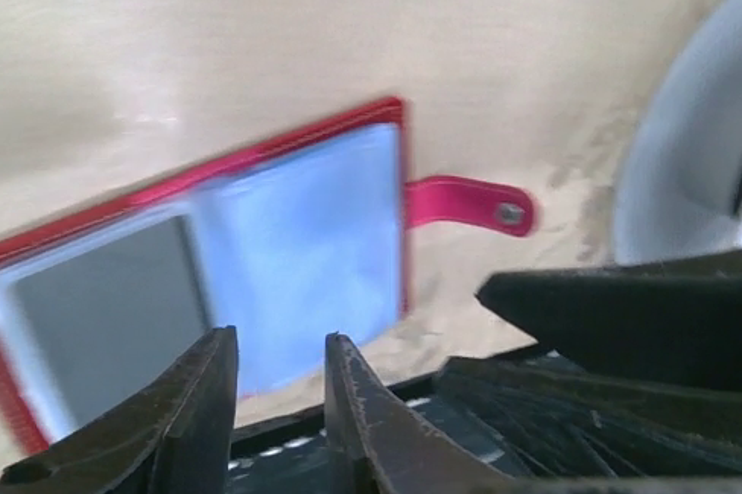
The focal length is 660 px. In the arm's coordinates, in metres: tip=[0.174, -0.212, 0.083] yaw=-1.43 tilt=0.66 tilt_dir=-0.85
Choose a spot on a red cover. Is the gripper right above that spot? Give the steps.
Red cover: at (494, 207)
Spot straight below the gripper: (164, 225)
Offset right in the picture ≈ 0.127 m
Offset up in the picture ≈ -0.019 m (as if seen from straight overhead; perspective puts the point's pixel above the landing spot)
Picture right, in the arm's axes = (cos(yaw), sin(yaw)) = (cos(-1.43), sin(-1.43)) = (0.140, -0.990)
Picture up, in the arm's axes = (-sin(yaw), cos(yaw)) = (0.990, 0.140)
Move = offset right · picture right + offset up · picture up = 0.127 · (0.140, -0.990) + (-0.019) · (0.990, 0.140) = (-0.001, -0.128) m
Target = tip + move = (0.174, -0.212) + (-0.001, -0.128) = (0.173, -0.340) m
Length of the move = √((-0.001)² + (-0.128)²) = 0.128 m
Lined up (within 0.02 m)? 0.128 ≥ 0.02, so no
